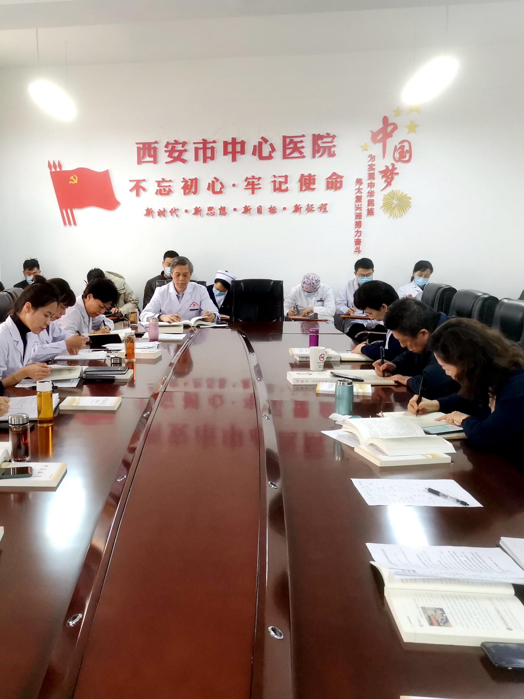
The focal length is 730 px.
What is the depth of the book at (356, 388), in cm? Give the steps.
Opposite edges: (316, 387), (372, 389)
Real span ≈ 25.6 cm
Apparent span = √((372 − 316)² + (389 − 387)²) = 56 px
Depth = focal length × real span ÷ apparent span = 730 × 25.6 ÷ 56 = 333.7 cm
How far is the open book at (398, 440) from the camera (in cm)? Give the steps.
Opposite edges: (355, 446), (451, 443)
Real span ≈ 31.1 cm
Apparent span = √((451 − 355)² + (446 − 443)²) = 96 px
Depth = focal length × real span ÷ apparent span = 730 × 31.1 ÷ 96 = 236.5 cm
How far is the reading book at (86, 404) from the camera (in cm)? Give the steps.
Opposite edges: (60, 403), (120, 403)
Real span ≈ 25.5 cm
Apparent span = 120 − 60 = 60 px
Depth = focal length × real span ÷ apparent span = 730 × 25.5 ÷ 60 = 310.2 cm
